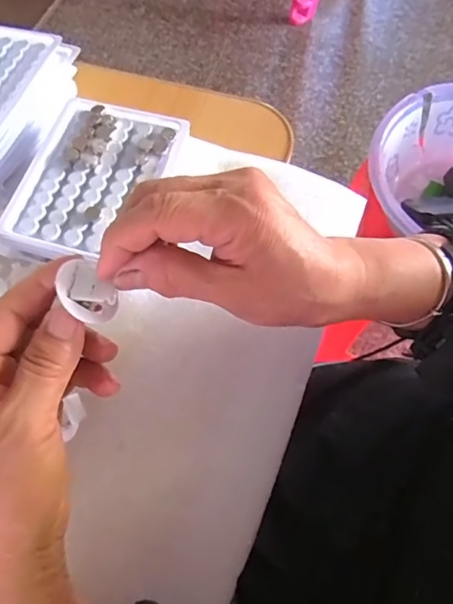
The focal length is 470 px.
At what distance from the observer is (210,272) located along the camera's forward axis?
208 mm

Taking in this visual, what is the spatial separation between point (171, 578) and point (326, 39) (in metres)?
1.711

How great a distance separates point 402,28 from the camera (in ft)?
5.255

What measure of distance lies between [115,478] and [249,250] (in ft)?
0.522

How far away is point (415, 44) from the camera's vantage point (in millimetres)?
1558

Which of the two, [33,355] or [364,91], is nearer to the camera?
[33,355]

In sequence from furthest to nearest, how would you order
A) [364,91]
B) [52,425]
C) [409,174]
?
[364,91] → [409,174] → [52,425]

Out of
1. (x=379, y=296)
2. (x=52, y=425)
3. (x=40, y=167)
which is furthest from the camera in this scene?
(x=40, y=167)

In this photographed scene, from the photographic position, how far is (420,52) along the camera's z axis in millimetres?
1534

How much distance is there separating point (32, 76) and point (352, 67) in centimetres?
142.7

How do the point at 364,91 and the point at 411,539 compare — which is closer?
the point at 411,539

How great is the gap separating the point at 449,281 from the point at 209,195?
0.514 feet

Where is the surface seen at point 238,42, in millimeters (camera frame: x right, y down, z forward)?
(38, -868, 1568)

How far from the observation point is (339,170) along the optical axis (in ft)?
4.362

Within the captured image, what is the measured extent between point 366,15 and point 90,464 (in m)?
1.835

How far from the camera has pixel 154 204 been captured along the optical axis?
0.629ft

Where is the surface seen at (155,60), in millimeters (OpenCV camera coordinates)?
(-234, -796, 1546)

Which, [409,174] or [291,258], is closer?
[291,258]

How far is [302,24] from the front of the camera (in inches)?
63.44

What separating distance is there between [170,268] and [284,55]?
1.560 meters

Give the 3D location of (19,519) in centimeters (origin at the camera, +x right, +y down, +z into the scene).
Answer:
(-8.2, 8.7, 18.7)

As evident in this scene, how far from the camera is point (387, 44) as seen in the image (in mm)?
1562

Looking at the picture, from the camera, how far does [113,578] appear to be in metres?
0.245
